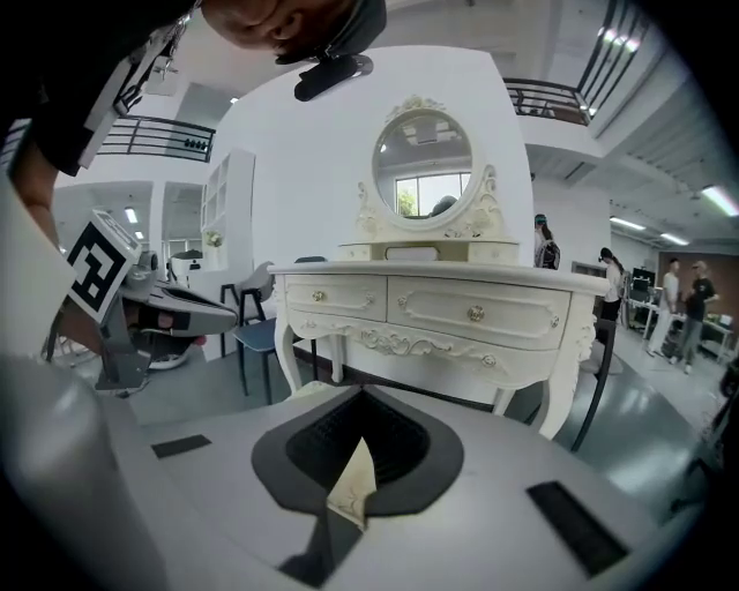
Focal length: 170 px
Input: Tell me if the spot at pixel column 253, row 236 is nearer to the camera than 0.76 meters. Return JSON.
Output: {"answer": false}
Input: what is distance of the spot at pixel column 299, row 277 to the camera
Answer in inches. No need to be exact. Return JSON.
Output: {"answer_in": 21}
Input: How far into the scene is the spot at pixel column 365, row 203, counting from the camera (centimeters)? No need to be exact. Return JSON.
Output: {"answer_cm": 80}
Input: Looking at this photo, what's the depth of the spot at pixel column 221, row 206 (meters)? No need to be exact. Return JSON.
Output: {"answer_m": 1.22}
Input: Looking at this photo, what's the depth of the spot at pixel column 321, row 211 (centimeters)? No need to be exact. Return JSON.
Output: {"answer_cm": 96}
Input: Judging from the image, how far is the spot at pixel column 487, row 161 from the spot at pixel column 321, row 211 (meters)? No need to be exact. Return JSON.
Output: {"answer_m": 0.89}
